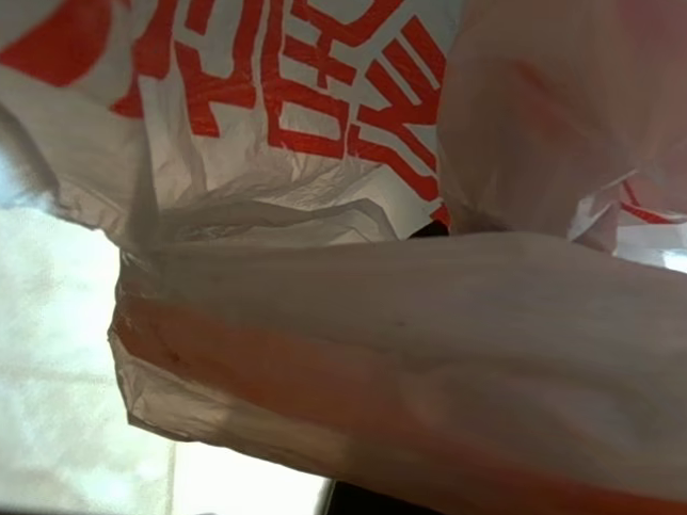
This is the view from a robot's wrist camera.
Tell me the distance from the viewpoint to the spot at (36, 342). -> Somewhere near 425 millimeters.
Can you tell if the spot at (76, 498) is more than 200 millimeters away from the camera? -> Yes
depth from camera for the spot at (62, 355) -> 431 millimeters.
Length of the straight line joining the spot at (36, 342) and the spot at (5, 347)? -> It's about 17 millimeters.
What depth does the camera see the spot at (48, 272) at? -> 405 millimeters from the camera.
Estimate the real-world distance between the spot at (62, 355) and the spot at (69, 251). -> That's roughly 70 millimeters.
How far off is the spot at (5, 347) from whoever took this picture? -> I'd estimate 426 millimeters.
